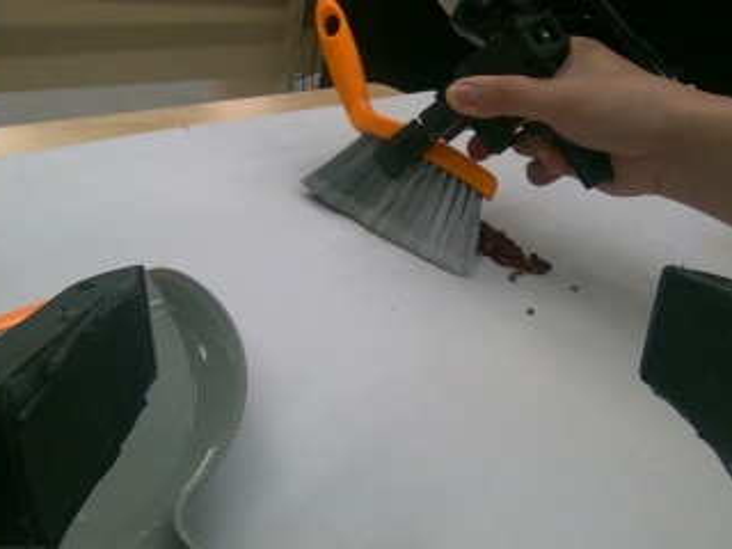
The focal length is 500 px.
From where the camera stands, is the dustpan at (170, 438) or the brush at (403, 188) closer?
dustpan
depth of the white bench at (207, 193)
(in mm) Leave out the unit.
363
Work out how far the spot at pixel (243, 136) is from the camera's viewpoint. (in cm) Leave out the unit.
46.2
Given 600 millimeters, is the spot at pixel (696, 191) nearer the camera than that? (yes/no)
yes
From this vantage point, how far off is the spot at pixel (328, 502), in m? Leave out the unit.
0.189
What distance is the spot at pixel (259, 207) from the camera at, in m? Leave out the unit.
0.360
